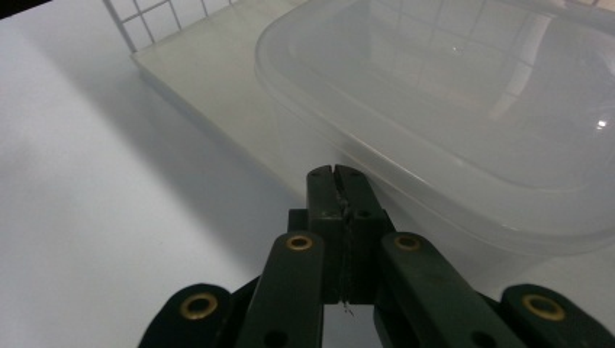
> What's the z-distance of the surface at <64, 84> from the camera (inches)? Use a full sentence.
In this image, the depth of the surface at <64, 84> is roughly 9.3 in.
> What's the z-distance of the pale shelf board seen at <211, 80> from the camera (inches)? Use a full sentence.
In this image, the depth of the pale shelf board seen at <211, 80> is roughly 8.2 in.
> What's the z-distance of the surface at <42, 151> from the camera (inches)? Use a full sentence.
In this image, the depth of the surface at <42, 151> is roughly 7.8 in.
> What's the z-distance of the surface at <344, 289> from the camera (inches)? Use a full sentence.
In this image, the depth of the surface at <344, 289> is roughly 3.2 in.
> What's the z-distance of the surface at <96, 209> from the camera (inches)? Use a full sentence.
In this image, the depth of the surface at <96, 209> is roughly 6.8 in.
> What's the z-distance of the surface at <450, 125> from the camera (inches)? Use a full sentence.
In this image, the depth of the surface at <450, 125> is roughly 3.7 in.
